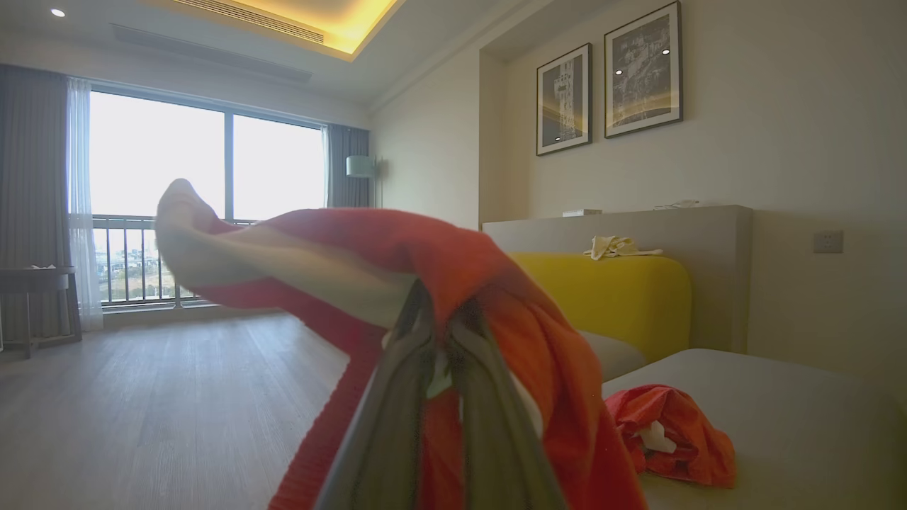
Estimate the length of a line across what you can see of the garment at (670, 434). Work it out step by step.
True size ≈ 12.4 cm
Endpoints: (663, 475), (679, 390)
Size in the image = √((679 − 663)² + (475 − 390)²) = 86 px
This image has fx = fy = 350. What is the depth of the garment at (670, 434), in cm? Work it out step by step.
Depth = focal length × true size / size in the image = 350 × 12.4 / 86 = 50.5 cm
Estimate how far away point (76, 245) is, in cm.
244.2
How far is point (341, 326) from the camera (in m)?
0.12
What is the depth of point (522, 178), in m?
2.57
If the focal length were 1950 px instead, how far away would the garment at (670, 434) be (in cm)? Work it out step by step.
Depth = focal length × true size / size in the image = 1950 × 12.4 / 86 = 281.2 cm
